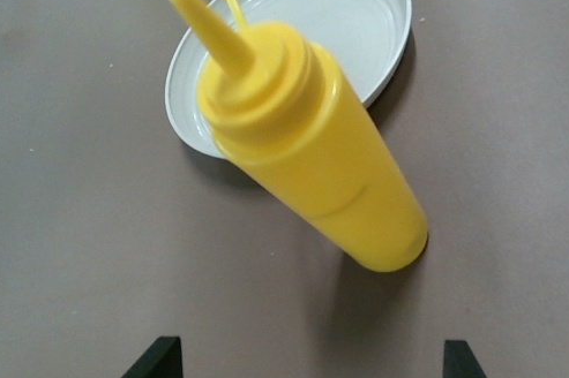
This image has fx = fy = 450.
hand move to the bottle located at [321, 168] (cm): right by 0.3 / up by 6.8 / back by 1.5
